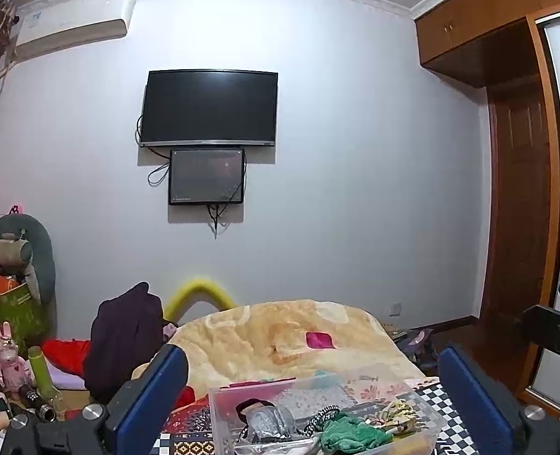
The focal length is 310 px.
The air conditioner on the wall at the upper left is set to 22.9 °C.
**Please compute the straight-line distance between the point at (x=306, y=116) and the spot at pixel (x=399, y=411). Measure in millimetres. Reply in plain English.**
Just about 1666 millimetres.

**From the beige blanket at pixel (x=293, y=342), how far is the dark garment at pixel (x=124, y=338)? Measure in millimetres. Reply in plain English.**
Close to 520 millimetres.

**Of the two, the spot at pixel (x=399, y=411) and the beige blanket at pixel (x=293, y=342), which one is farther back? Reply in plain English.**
It's the beige blanket.

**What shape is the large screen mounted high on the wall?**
A wide, flat rectangle

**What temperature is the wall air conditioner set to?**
The air conditioner is set to 22.9 °C.

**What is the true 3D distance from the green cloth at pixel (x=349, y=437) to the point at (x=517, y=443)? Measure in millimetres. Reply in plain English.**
Somewhere around 268 millimetres.

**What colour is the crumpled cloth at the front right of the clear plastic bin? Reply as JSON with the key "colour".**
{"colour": "green"}

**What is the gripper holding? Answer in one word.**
Nothing

